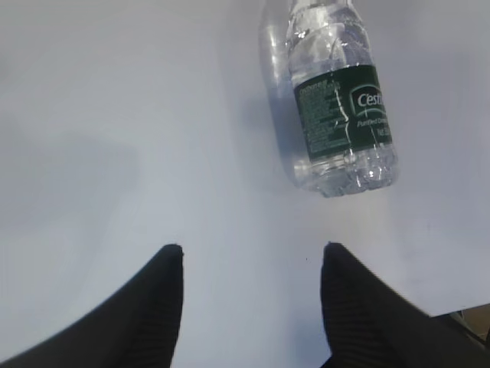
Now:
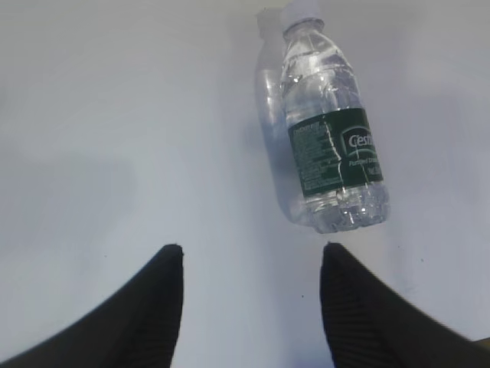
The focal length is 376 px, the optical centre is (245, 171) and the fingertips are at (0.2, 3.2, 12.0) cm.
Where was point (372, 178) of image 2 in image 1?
[381, 139]
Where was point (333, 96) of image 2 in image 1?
[342, 52]
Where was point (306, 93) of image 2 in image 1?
[313, 49]
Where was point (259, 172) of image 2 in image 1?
[264, 134]
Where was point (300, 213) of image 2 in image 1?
[305, 177]
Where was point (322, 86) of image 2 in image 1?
[330, 42]
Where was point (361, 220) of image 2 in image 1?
[369, 183]
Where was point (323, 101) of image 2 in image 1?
[331, 58]
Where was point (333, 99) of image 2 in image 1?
[342, 55]
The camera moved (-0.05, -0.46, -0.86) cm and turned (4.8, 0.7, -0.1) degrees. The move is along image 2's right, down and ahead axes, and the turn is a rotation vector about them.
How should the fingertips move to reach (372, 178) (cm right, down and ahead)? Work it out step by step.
Match in image 1: (381, 139)
Lens distortion: small
Corrected for the turn = (381, 139) rotated by (-4.8, -0.7, 0.1) degrees = (375, 171)
Disparity in y = 171 - 178 = -7 px, too small to triangulate
Depth by eye ≈ 26.1 cm
Right of the camera = (x - centre x) × depth / focal length = (372 - 245) × 26.1 / 376 = 8.8 cm
Down from the camera = (y - centre y) × depth / focal length = (178 - 171) × 26.1 / 376 = 0.5 cm
Offset = (right, down, depth) - fingertips = (8.8, 0.5, 26.1) - (0.2, 3.2, 12.0) = (8.6, -2.7, 14.1) cm
Between the fingers? no
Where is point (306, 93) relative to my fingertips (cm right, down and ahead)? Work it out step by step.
Match in image 1: (313, 49)
Lens distortion: small, but the parallax is too slight for a reliable depth
Depth by eye ≈ 27.3 cm
Right of the camera = (x - centre x) × depth / focal length = (306 - 245) × 27.3 / 376 = 4.4 cm
Down from the camera = (y - centre y) × depth / focal length = (93 - 171) × 27.3 / 376 = -5.7 cm
Offset = (right, down, depth) - fingertips = (4.4, -5.7, 27.3) - (0.2, 3.2, 12.0) = (4.2, -8.9, 15.3) cm
Between the fingers? no
